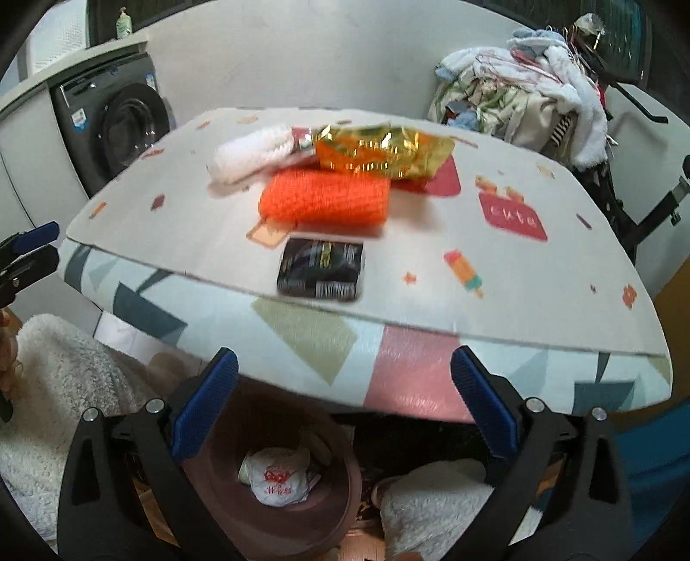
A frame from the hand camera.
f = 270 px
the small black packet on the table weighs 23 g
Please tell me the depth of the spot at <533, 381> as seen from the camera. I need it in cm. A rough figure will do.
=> 16
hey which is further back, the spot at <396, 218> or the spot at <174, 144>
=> spot at <174, 144>
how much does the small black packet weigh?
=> 23 g
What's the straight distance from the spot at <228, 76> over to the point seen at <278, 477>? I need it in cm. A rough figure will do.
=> 145
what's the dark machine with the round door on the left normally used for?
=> washing clothes
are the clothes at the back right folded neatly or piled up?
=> they're piled up in a messy heap.
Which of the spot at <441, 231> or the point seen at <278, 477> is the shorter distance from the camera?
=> spot at <441, 231>
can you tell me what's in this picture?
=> a gripper's-eye view of a table with a patterned cover holding a few items like an orange mesh-textured thing and a shiny gold packet, with appliances and a heap of fabric in the background.
